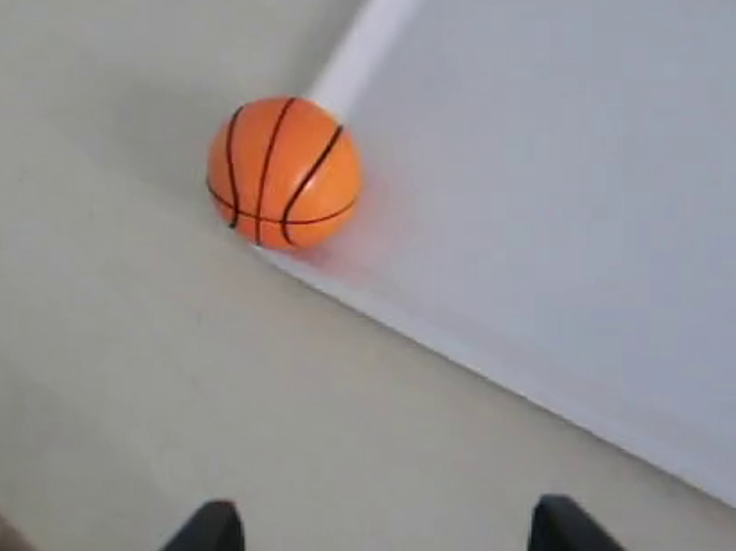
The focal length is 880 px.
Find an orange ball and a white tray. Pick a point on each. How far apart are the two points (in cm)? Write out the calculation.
Orange ball: pixel (284, 173), depth ≈ 31.8 cm
White tray: pixel (679, 203), depth ≈ 32.6 cm
Difference across the image ≈ 14.4 cm
Depth difference = 32.6 - 31.8 = 0.8 cm
Straight-line distance = sqrt(difference across the image^2 + depth difference^2) = sqrt(14.4^2 + 0.8^2) = 14.4 cm
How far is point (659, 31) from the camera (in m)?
0.355
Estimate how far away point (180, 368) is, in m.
0.377
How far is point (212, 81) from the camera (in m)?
0.430
